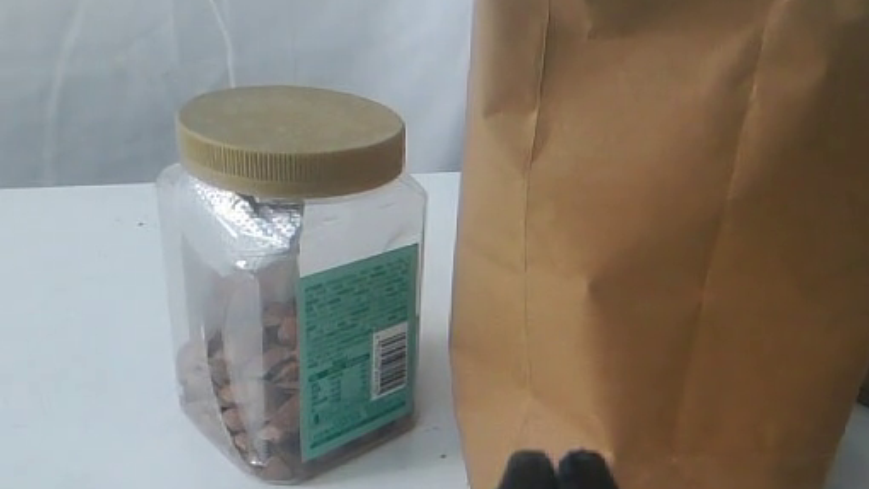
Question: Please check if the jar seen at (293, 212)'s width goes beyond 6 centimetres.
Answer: yes

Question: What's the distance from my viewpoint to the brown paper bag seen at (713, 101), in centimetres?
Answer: 27.0 centimetres

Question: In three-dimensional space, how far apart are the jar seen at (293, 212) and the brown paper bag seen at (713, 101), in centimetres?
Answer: 17.0 centimetres

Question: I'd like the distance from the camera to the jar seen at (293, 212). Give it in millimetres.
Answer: 336 millimetres

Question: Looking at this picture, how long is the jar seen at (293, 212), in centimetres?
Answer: 17.9 centimetres

